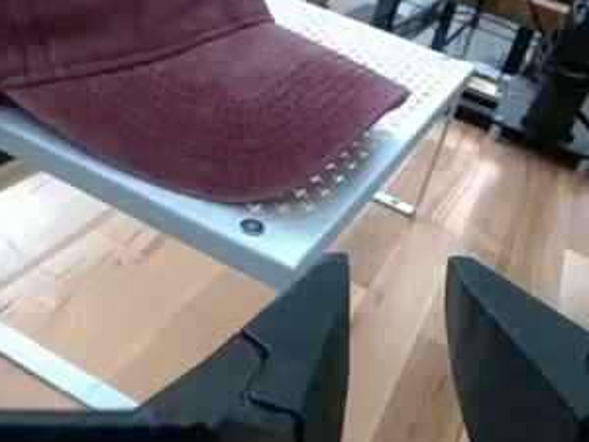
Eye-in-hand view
What's the distance from my viewpoint to the spot at pixel 112,291? -> That's 41.9 cm.
Between the spot at pixel 24,171 and the spot at pixel 336,380, which is further from where the shot was taken? -> The spot at pixel 24,171, by depth.
What's the depth to the spot at pixel 576,366? -> Depth: 6.7 cm.
Estimate the distance between the camera and the spot at pixel 554,221. -> Close to 63.2 cm.
Depth of the spot at pixel 444,393 from the viewer? -> Around 40.7 cm.
Looking at this photo, what's the depth of the spot at pixel 50,256? -> About 43.4 cm from the camera.
